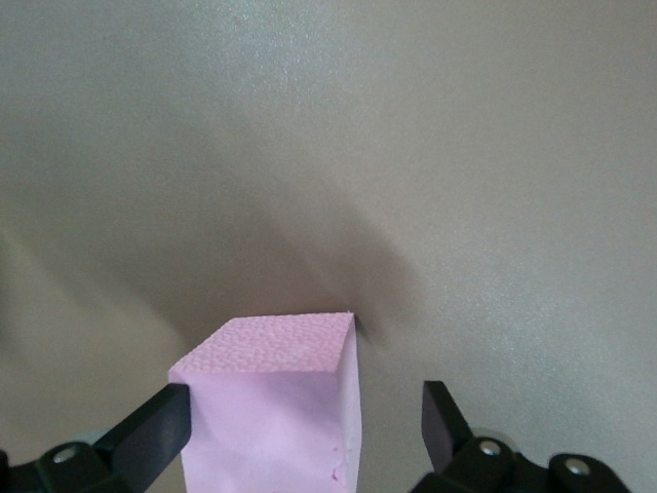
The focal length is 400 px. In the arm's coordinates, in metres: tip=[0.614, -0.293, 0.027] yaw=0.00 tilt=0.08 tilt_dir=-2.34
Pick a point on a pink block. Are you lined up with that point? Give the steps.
Pink block: pixel (272, 380)
Going straight down, the gripper lands at: (306, 401)
Error right in the image: about -0.008 m
Error up in the image: about 0.023 m
Image right, in the arm's axes = (cos(yaw), sin(yaw)) = (cos(0.00), sin(0.00)) = (1.000, 0.000)
Image up, in the arm's axes = (-sin(yaw), cos(yaw)) = (0.000, 1.000)
Move = error right * image right + error up * image up = -0.008 * (1.000, 0.000) + 0.023 * (0.000, 1.000) = (-0.008, 0.023) m
Target = tip + move = (0.614, -0.293) + (-0.008, 0.023) = (0.606, -0.270) m
Length of the move = sqrt((-0.008)^2 + 0.023^2) = 0.024 m
Lined up (within 0.02 m)? 0.024 >= 0.02, so no
